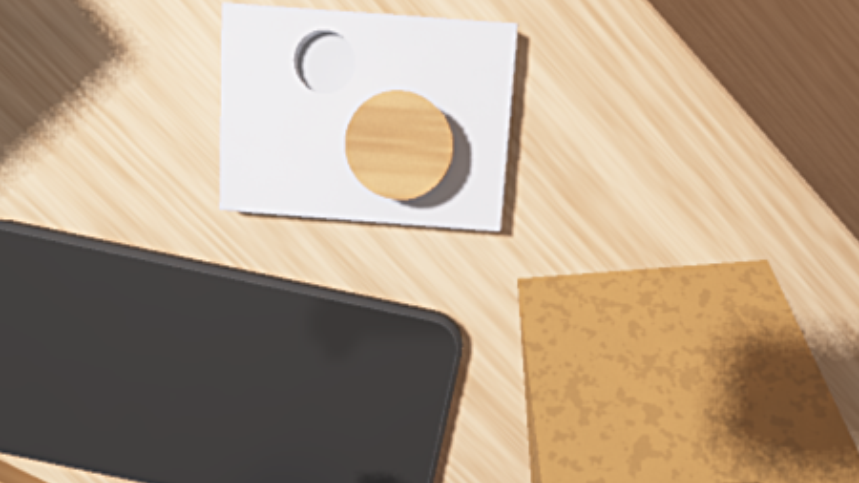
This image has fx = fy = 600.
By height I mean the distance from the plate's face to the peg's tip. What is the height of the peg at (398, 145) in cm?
1.2
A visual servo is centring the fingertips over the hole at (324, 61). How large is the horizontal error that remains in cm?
11.2
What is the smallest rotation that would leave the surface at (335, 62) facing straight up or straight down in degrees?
0
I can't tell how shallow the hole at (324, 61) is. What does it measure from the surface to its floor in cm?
0.4
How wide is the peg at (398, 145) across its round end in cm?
2.9
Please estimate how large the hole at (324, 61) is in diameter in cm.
1.8
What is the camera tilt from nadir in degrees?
9
